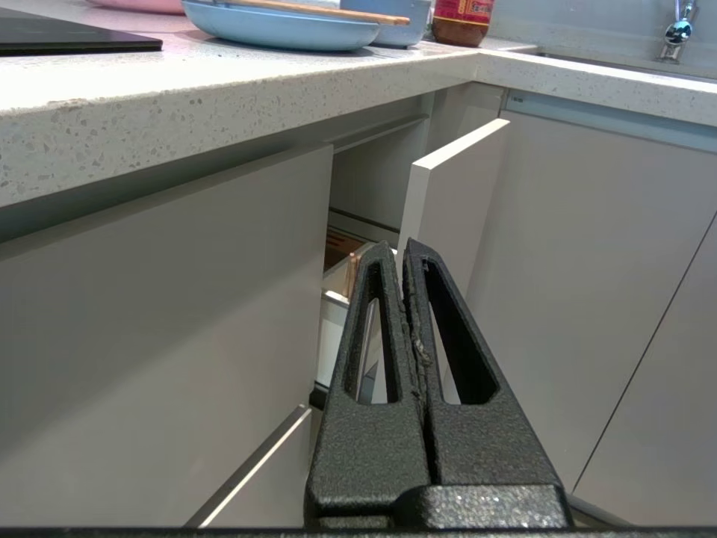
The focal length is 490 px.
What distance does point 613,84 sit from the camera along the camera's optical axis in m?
0.633

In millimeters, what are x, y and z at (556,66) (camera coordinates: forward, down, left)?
(659, -277, -269)

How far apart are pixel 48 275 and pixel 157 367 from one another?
0.122 meters

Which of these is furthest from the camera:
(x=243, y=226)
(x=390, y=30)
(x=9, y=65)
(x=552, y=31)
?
(x=552, y=31)

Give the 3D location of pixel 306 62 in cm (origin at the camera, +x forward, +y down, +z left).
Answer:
(39.0, -16.7, 4.3)

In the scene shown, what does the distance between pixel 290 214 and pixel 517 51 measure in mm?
686

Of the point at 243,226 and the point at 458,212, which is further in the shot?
the point at 458,212

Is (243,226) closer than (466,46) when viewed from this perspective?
Yes

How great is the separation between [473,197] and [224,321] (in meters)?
0.362

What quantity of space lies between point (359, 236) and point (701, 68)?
0.828 m

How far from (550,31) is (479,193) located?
748 mm

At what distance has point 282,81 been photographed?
1.072 ft

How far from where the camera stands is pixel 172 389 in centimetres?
37.5

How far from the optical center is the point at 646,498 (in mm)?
863

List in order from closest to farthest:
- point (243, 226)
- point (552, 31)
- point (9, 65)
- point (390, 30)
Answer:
point (9, 65) → point (243, 226) → point (390, 30) → point (552, 31)

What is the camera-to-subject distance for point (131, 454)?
35.7 centimetres

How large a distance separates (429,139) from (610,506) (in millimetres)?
765

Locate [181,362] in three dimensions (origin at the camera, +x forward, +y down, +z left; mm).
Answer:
(373, 72, 139)

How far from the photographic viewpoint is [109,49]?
328 mm

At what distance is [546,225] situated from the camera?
2.494 feet

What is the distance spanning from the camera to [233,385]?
1.484ft

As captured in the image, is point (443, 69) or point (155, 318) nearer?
point (155, 318)

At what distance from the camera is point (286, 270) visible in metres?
0.470
